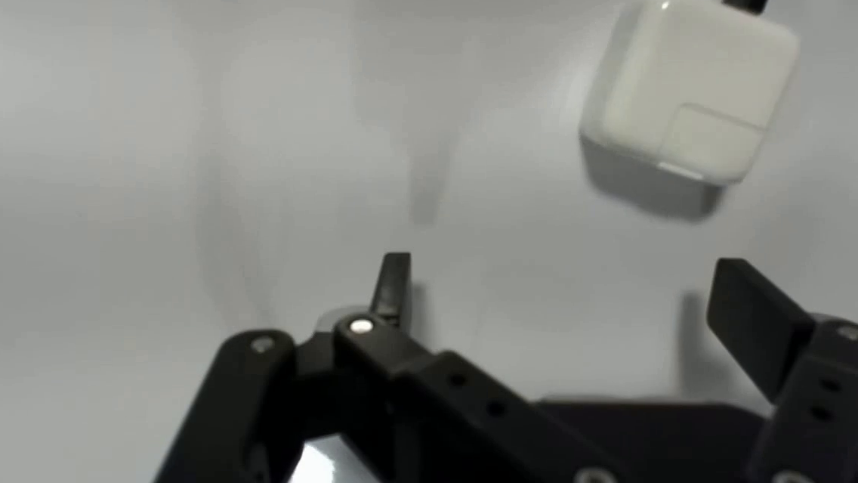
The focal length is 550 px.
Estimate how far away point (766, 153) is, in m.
0.18
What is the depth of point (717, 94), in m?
0.15
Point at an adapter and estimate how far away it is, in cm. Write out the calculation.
Pixel: (696, 86)
Edges: (619, 22), (785, 85)
Apparent size = sqrt((785 - 619)^2 + (85 - 22)^2) = 178 px
Physical size ≈ 4.8 cm
Depth = focal length * physical size / apparent size = 550 * 4.8 / 178 = 14.8 cm
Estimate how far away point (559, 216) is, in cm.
18.2
